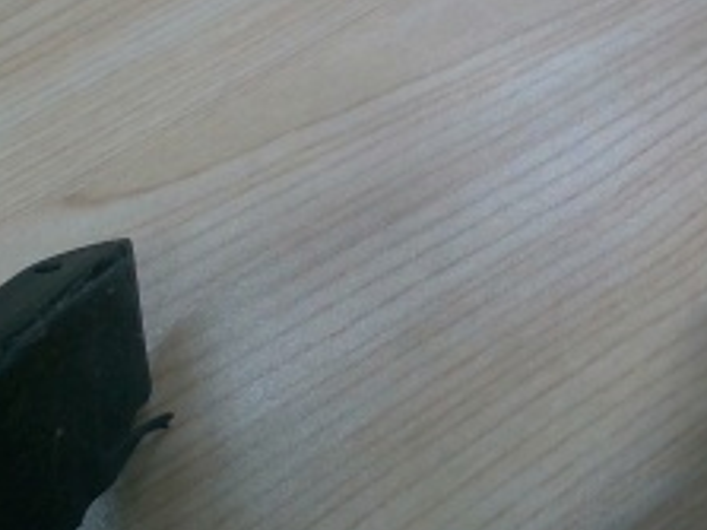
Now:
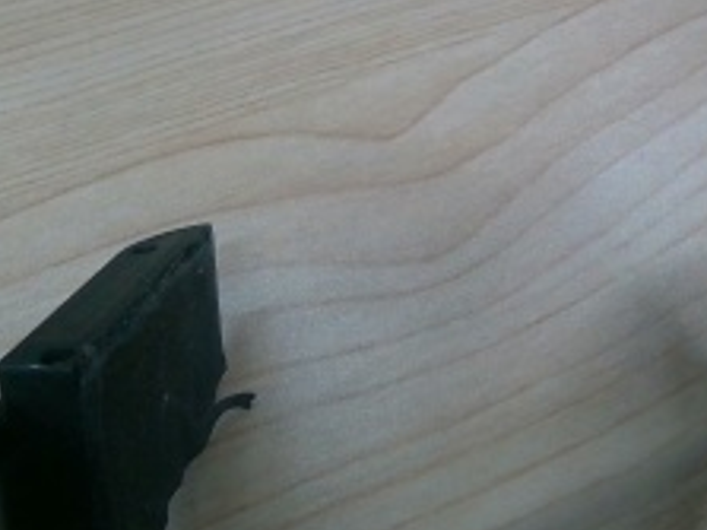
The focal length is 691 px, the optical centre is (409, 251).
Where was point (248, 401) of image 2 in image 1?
moved
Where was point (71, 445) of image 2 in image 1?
on the gripper
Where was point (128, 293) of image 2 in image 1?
on the gripper
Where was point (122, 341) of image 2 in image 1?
on the gripper
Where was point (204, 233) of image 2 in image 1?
on the gripper
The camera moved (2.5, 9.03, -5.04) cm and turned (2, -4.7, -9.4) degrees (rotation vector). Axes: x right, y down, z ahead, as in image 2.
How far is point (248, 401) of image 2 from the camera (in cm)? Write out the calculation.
Match in image 1: it moved, so can't triangulate
Estimated depth ~ 10.5 cm
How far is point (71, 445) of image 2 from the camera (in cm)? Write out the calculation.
Match in image 1: it moves with the camera, so can't triangulate
Estimated depth ~ 6.0 cm
